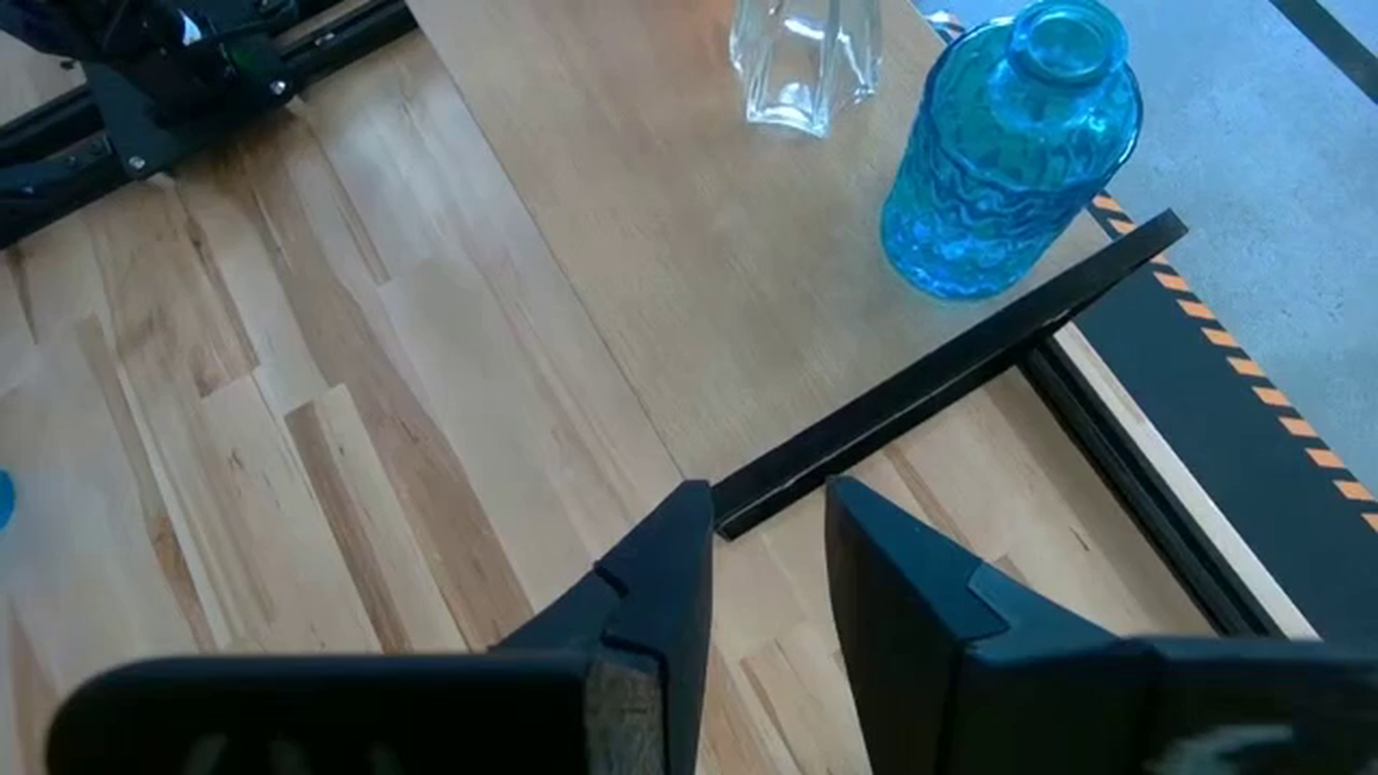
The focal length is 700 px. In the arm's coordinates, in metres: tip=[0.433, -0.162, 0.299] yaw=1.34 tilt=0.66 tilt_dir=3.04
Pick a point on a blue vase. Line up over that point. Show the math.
Blue vase: at (1030, 110)
Where the gripper would land: (774, 575)
Error right in the image ~ 0.074 m
Error up in the image ~ 0.114 m
Image right, in the arm's axes = (cos(yaw), sin(yaw)) = (cos(1.34), sin(1.34)) = (0.229, 0.973)
Image up, in the arm's axes = (-sin(yaw), cos(yaw)) = (-0.973, 0.229)
Move = error right * image right + error up * image up = 0.074 * (0.229, 0.973) + 0.114 * (-0.973, 0.229) = (-0.094, 0.098) m
Target = tip + move = (0.433, -0.162) + (-0.094, 0.098) = (0.339, -0.064) m
Length of the move = sqrt((-0.094)**2 + 0.098**2) = 0.136 m
Lined up before moving (within 0.02 m)? 0.136 >= 0.02, so no
